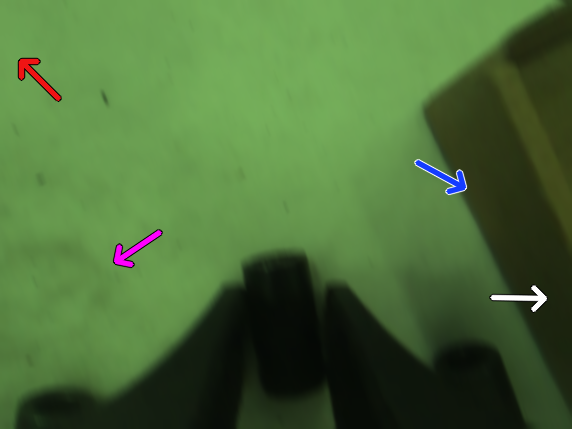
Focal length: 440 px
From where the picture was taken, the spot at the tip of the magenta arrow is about 0.121 m away.
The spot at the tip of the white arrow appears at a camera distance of 0.111 m.
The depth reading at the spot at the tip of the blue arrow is 0.123 m.
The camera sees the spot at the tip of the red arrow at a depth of 0.119 m.
